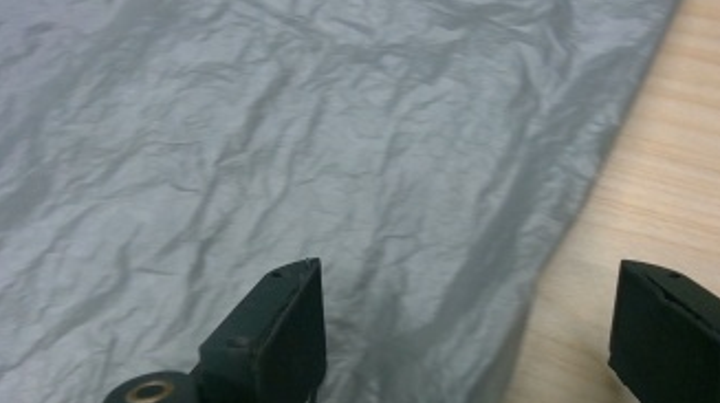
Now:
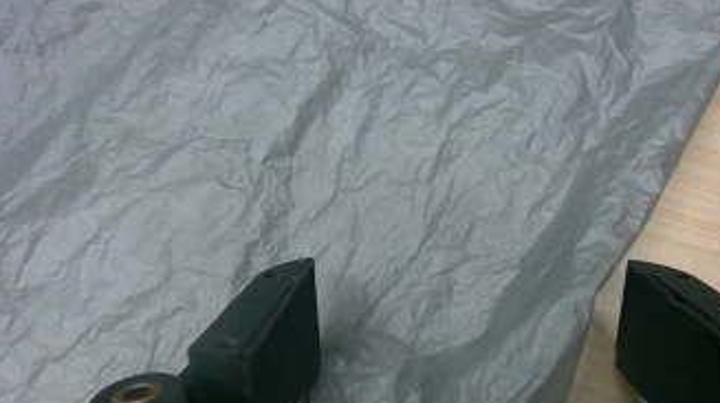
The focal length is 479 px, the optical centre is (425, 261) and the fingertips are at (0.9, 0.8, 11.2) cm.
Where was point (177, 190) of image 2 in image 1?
[131, 195]
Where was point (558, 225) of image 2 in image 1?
[504, 211]
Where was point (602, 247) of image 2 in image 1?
[543, 231]
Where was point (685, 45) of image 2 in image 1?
[619, 32]
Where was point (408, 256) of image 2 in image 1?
[362, 247]
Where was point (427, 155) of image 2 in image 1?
[378, 148]
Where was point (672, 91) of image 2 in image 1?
[607, 77]
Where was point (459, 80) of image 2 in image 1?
[406, 73]
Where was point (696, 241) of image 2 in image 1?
[632, 225]
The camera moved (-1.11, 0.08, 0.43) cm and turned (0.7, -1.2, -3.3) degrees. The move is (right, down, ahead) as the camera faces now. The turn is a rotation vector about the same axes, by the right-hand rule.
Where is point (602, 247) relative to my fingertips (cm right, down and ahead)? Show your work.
In image 1: (543, 231)
Lens distortion: small
With the camera's turn undone = (543, 231) rotated by (-0.7, 1.2, 3.3) degrees = (555, 244)
Shift in x = 555 - 602 = -47 px
Pixels from centre = 555 - 425 = 130 px
Depth = (focal length * move right - pixels from centre * move ahead) / shift = (479 * (-1.11) - 130 * 0.43) / (-47) = (-531.69 - 55.9) / (-47) = -587.59 / (-47) = 12.5 cm
Right of the camera = (x - centre x) * depth / focal length = (602 - 425) * 12.5 / 479 = 4.6 cm
Down from the camera = (y - centre y) * depth / focal length = (247 - 261) * 12.5 / 479 = -0.4 cm
From the fingertips = (right, down, depth) - fingertips = (4.6, -0.4, 12.5) - (0.9, 0.8, 11.2) = (3.7, -1.2, 1.3) cm
Is that point where the fingertips would close? no
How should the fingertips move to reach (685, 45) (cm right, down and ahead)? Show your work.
In image 1: (619, 32)
Lens distortion: small
With the camera's turn undone = (619, 32) rotated by (-0.7, 1.2, 3.3) degrees = (642, 49)
Shift in x = 642 - 685 = -43 px
Pixels from centre = 642 - 425 = 217 px
Depth = (focal length * move right - pixels from centre * move ahead) / shift = (479 * (-1.11) - 217 * 0.43) / (-43) = (-531.69 - 93.31) / (-43) = -625 / (-43) = 14.5 cm
Right of the camera = (x - centre x) * depth / focal length = (685 - 425) * 14.5 / 479 = 7.9 cm
Down from the camera = (y - centre y) * depth / focal length = (45 - 261) * 14.5 / 479 = -6.5 cm
From the fingertips = (right, down, depth) - fingertips = (7.9, -6.5, 14.5) - (0.9, 0.8, 11.2) = (7.0, -7.3, 3.3) cm
Is that point where the fingertips would close? no
